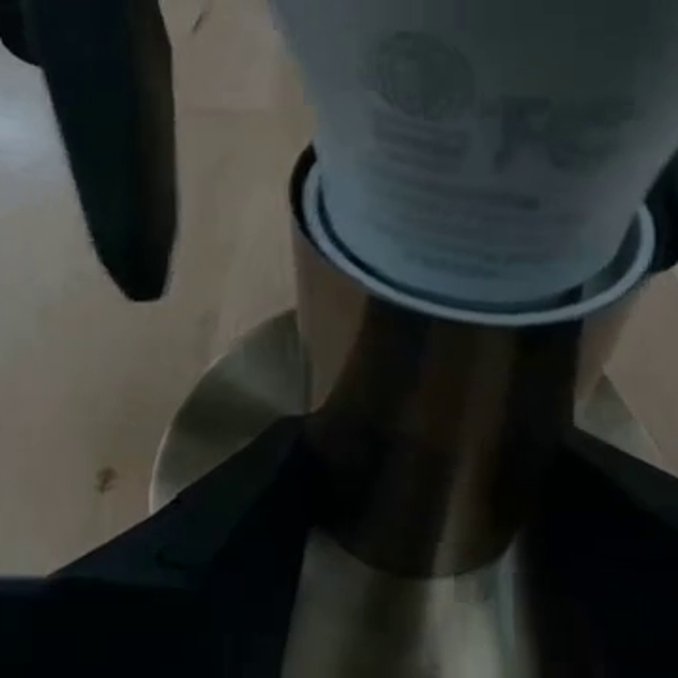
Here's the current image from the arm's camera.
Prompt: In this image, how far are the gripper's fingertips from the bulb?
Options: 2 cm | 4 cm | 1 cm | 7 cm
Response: 7 cm

